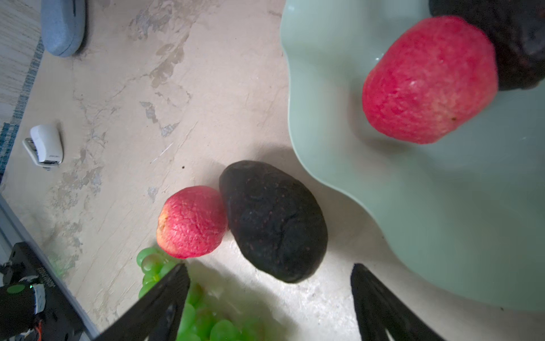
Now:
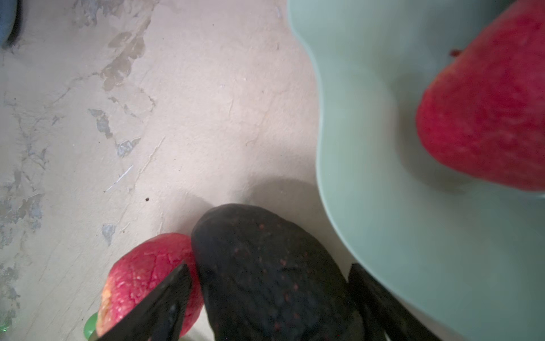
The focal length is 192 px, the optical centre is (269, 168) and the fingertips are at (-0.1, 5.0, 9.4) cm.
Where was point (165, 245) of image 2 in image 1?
[200, 188]
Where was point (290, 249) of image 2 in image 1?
[282, 180]
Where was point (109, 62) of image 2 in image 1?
[156, 66]
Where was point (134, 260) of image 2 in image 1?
[182, 194]
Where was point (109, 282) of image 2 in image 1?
[165, 208]
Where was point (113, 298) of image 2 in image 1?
[170, 214]
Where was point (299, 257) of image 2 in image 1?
[287, 183]
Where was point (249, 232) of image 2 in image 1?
[257, 171]
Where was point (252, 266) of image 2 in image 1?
[258, 186]
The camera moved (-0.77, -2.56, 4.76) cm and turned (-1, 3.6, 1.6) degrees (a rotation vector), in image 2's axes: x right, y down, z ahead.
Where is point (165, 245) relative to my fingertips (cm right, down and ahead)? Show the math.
Match in image 1: (200, 188)
Lens distortion: small
With the camera's turn undone = (200, 188) rotated by (1, -3.6, -1.6) degrees = (187, 187)
Disparity in y = 187 - 245 = -58 px
Pixels from centre = 187 - 168 = 19 px
Depth = (focal length × move down - pixels from centre × move ahead) / disparity = (192 × (-2.56) - 19 × 4.76) / (-58) = (-491.52 - 90.44) / (-58) = -581.96 / (-58) = 10.0 cm
Right of the camera ≈ -5.5 cm
Down from the camera ≈ 3.8 cm
Offset = (right, down, depth) - fingertips = (-5.5, 3.8, 10.0) - (-0.1, 5.0, 9.4) = (-5.4, -1.2, 0.6) cm
If I closed now, would that point be between the fingertips? no
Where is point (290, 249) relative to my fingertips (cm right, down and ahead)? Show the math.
Match in image 1: (282, 180)
Lens distortion: small
With the camera's turn undone = (282, 180) rotated by (1, -3.6, -1.6) degrees = (270, 176)
Disparity in y = 176 - 249 = -73 px
Pixels from centre = 176 - 168 = 8 px
Depth = (focal length × move down - pixels from centre × move ahead) / disparity = (192 × (-2.56) - 8 × 4.76) / (-73) = (-491.52 - 38.08) / (-73) = -529.6 / (-73) = 7.3 cm
Right of the camera ≈ 0.8 cm
Down from the camera ≈ 2.9 cm
Offset = (right, down, depth) - fingertips = (0.8, 2.9, 7.3) - (-0.1, 5.0, 9.4) = (0.9, -2.1, -2.1) cm
If I closed now, would that point be between the fingertips? no
